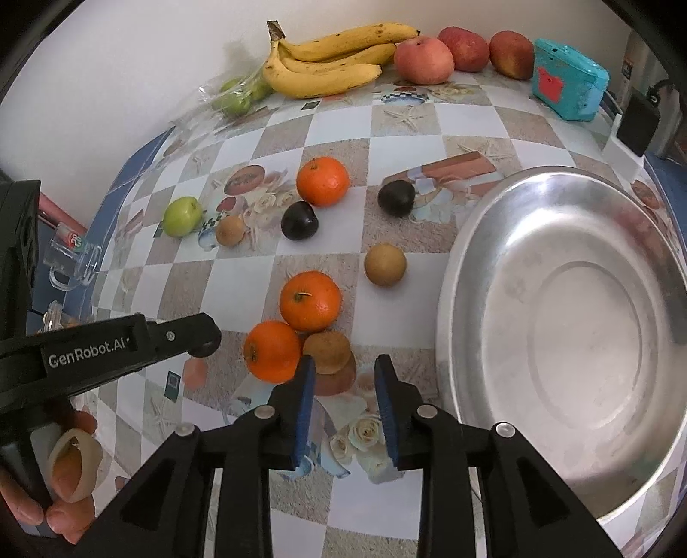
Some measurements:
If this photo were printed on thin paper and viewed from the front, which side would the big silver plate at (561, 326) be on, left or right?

right

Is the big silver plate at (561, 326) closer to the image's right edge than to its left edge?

yes

